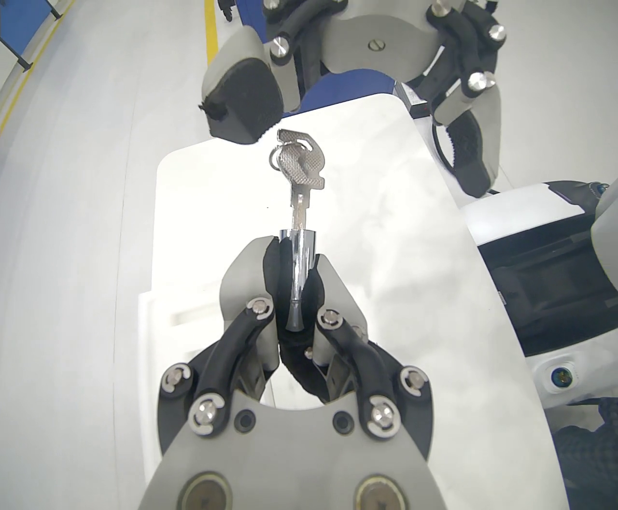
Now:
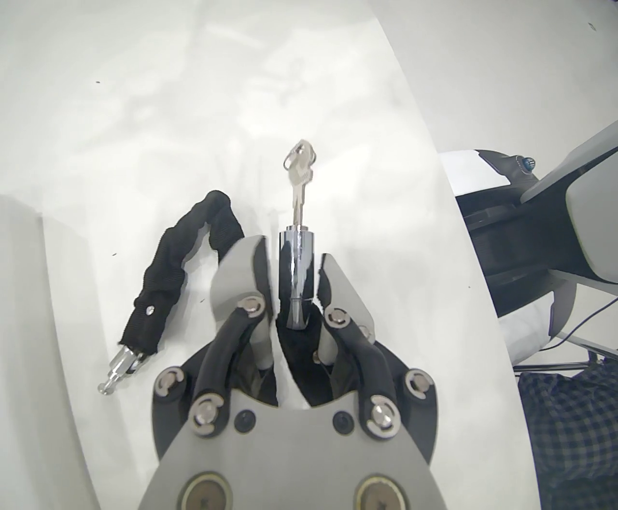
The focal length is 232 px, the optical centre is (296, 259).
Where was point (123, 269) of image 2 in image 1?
hidden
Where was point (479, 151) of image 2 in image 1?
[549, 184]
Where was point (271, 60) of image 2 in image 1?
[351, 180]
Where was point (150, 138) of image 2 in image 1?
hidden
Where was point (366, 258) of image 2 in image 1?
[411, 291]
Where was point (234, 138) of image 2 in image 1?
[334, 229]
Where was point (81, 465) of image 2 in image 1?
[270, 384]
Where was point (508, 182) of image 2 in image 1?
[581, 211]
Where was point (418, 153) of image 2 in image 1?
[449, 222]
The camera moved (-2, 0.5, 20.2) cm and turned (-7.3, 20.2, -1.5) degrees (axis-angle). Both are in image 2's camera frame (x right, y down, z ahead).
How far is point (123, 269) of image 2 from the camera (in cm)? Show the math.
Match in image 1: hidden, so can't triangulate
Depth by eye ≈ 17.6 cm
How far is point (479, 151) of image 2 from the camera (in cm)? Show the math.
Match in image 1: (549, 184)
Lens distortion: too large to triangulate
Depth by eye ≈ 65.8 cm
